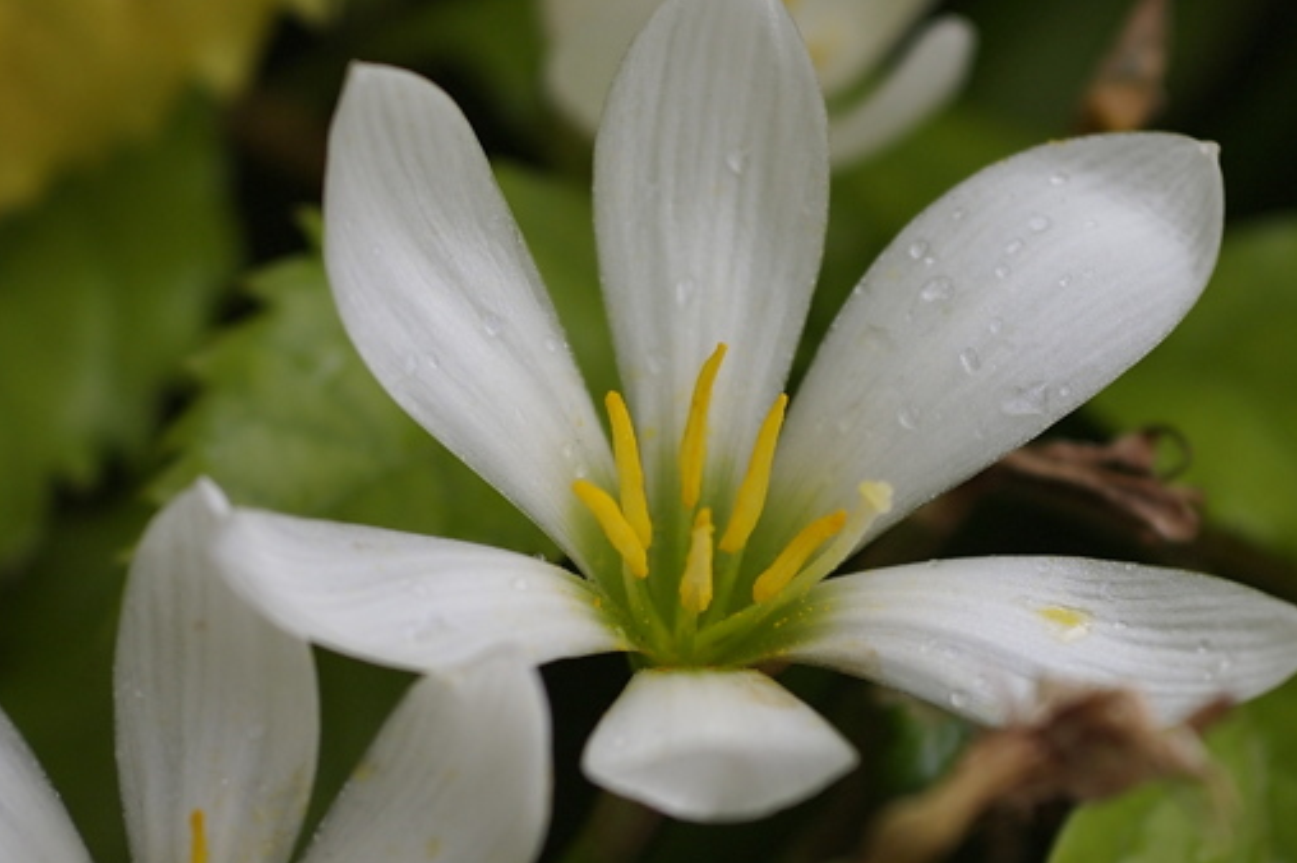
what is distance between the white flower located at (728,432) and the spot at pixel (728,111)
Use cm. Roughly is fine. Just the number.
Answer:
2
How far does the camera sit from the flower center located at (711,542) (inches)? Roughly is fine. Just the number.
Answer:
7
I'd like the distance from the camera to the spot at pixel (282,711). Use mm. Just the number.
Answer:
154
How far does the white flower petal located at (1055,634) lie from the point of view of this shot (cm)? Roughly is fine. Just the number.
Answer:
15
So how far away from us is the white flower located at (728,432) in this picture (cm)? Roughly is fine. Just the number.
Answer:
17
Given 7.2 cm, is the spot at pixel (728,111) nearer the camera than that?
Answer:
No
